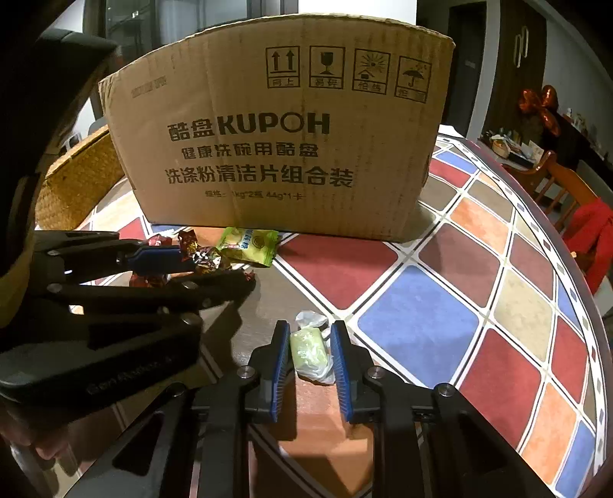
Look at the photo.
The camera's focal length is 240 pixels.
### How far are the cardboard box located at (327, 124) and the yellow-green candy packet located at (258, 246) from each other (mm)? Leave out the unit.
93

